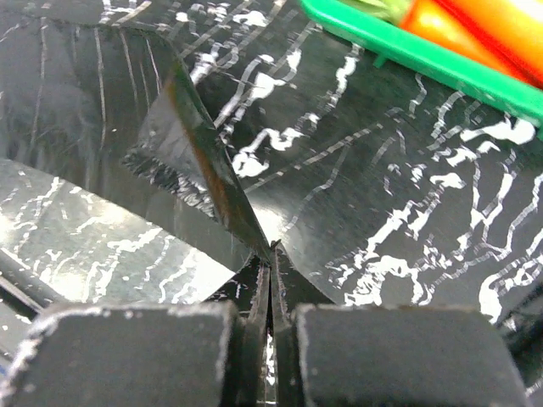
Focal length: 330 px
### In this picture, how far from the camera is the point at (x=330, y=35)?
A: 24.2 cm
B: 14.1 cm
A

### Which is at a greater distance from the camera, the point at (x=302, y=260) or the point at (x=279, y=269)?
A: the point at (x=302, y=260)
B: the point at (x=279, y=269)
A

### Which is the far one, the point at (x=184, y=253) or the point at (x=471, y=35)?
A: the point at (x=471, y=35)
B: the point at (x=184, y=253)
B

